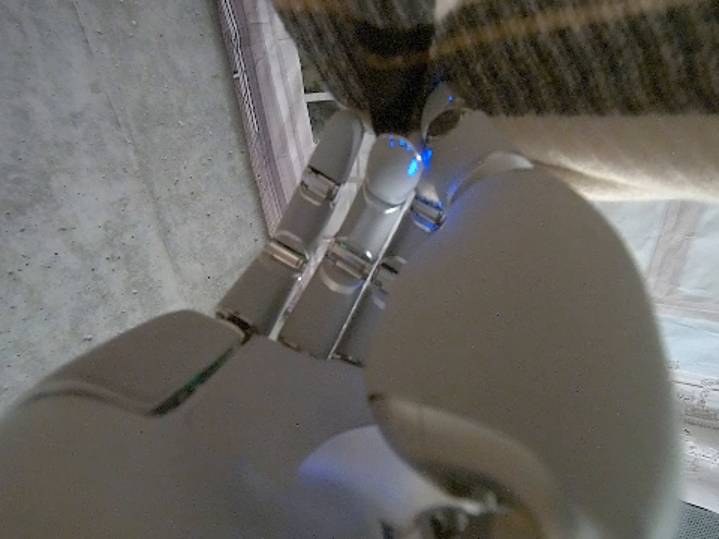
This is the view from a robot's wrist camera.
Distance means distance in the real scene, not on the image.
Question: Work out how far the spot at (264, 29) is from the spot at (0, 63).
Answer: Approximately 30.8 cm.

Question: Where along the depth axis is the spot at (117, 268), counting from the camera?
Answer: Approximately 50.2 cm.

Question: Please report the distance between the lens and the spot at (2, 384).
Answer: Approximately 40.1 cm.

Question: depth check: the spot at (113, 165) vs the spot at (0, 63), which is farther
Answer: The spot at (113, 165).

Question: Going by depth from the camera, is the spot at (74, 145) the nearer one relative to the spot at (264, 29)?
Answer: Yes.

